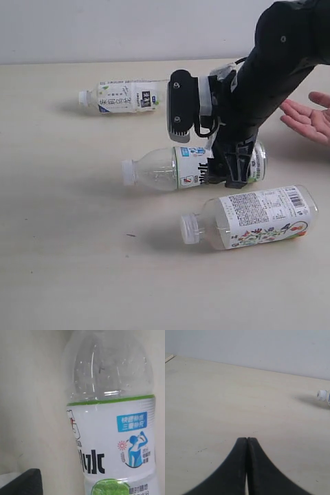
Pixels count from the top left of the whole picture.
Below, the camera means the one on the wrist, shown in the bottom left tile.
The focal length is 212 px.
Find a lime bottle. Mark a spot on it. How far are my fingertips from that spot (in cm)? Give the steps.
Where the fingertips would meet: at (117, 485), depth: about 12.0 cm
Lime bottle: at (113, 451), depth: about 13.7 cm
Forward = object depth - fingertip depth = 13.7 - 12.0 = 1.7 cm
Right of the fingertips: about -0.2 cm
Down from the fingertips: about -1.7 cm
Distance = sqrt(forward^2 + right^2 + down^2) = sqrt(1.7^2 + (-0.2)^2 + (-1.7)^2) = 2.4 cm
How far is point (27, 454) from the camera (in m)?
0.193
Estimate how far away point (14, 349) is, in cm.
18.4
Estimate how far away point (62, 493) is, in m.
0.205
